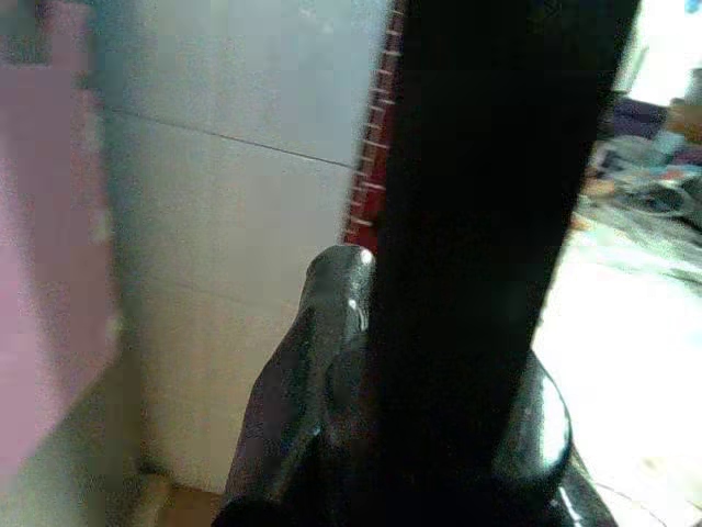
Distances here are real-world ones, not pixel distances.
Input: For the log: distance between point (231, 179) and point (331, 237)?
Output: 14.8 centimeters.
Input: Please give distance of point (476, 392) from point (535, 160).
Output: 3.1 centimeters.
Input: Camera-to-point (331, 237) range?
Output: 58.1 centimeters.
